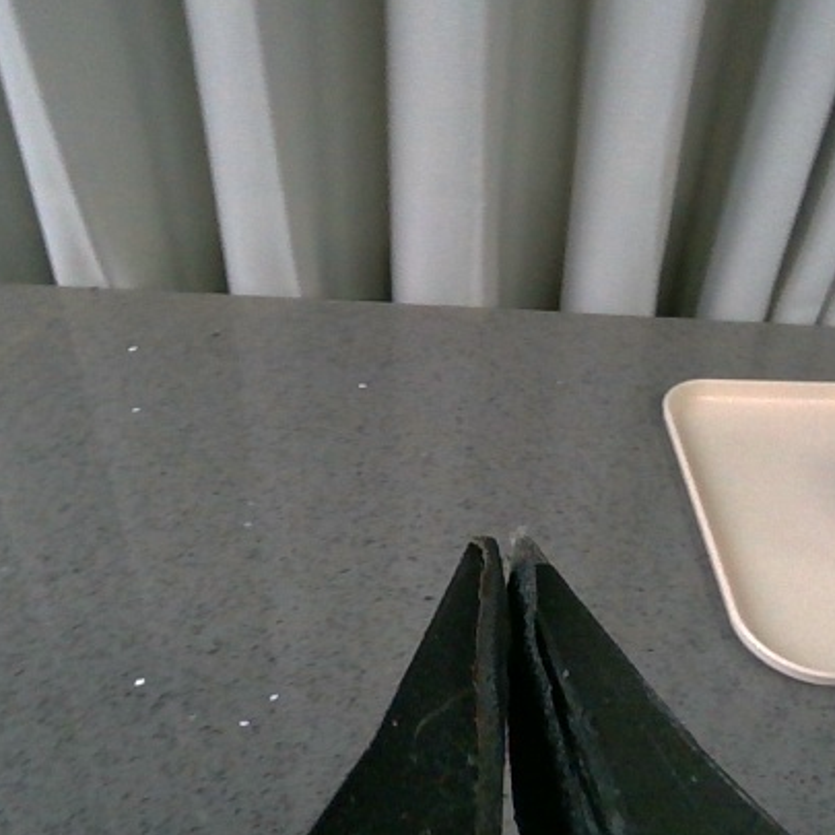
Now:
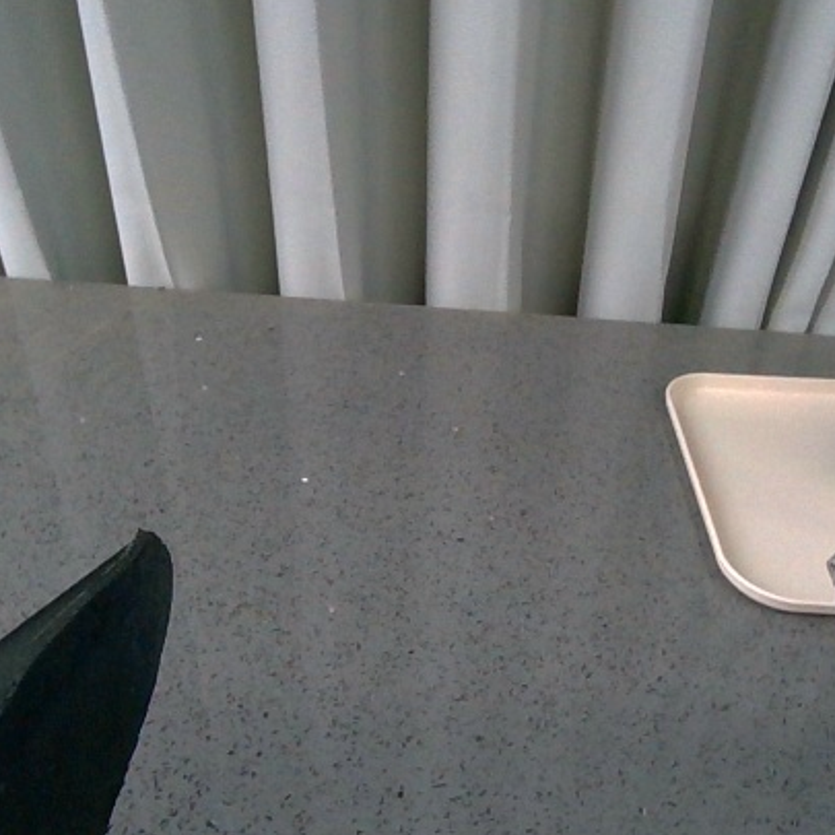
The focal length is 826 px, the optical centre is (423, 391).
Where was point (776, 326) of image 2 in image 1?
[783, 317]
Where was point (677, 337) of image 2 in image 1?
[673, 332]
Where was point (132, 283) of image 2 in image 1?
[61, 282]
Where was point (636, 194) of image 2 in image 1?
[625, 174]
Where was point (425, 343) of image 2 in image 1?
[390, 347]
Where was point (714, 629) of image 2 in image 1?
[730, 710]
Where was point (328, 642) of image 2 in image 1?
[267, 744]
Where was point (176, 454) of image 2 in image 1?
[97, 495]
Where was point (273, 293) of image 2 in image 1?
[219, 290]
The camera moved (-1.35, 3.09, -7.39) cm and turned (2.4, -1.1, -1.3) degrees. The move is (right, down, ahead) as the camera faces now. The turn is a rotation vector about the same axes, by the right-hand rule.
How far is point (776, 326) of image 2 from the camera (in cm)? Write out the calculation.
In image 1: (783, 317)
Lens distortion: small
Corrected for the turn = (783, 317) rotated by (-2.4, 1.1, 1.3) degrees = (802, 360)
Parallax in y = 360 - 326 = 34 px
Pixels from centre = 360 - 391 = -31 px
Depth = (focal length · move down - pixels from centre · move ahead) / parallax = (826 · 3.09 - (-31) · (-7.39)) / 34 = (2552.34 - 229.09) / 34 = 2323.25 / 34 = 68.3 cm
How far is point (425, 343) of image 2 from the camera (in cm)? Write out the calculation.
In image 1: (390, 347)
Lens distortion: small
Corrected for the turn = (390, 347) rotated by (-2.4, 1.1, 1.3) degrees = (407, 381)
Parallax in y = 381 - 343 = 38 px
Pixels from centre = 381 - 391 = -10 px
Depth = (focal length · move down - pixels from centre · move ahead) / parallax = (826 · 3.09 - (-10) · (-7.39)) / 38 = (2552.34 - 73.9) / 38 = 2478.44 / 38 = 65.2 cm
